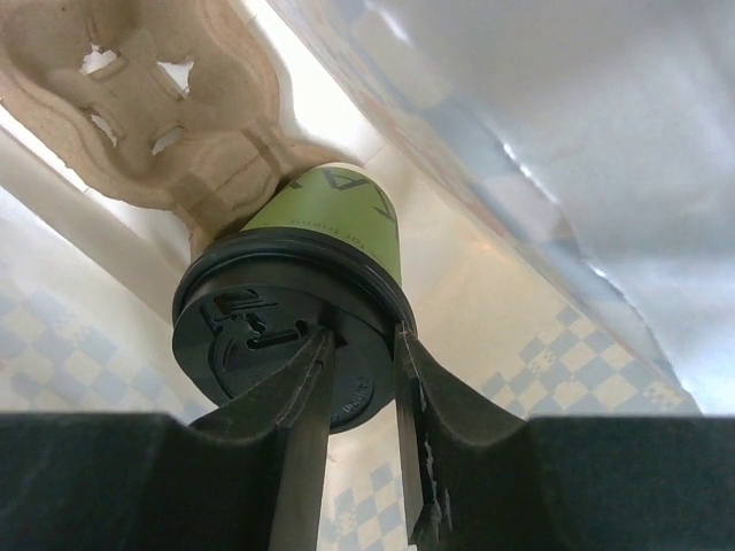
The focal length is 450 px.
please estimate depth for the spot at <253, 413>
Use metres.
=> Somewhere near 0.079 m.
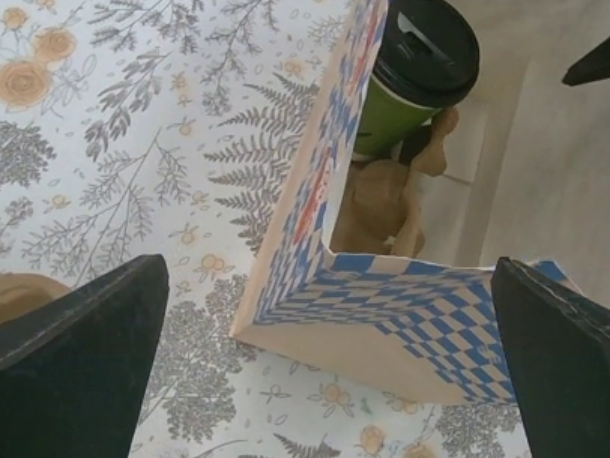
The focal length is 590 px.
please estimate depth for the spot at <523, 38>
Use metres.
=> Somewhere near 0.446 m.
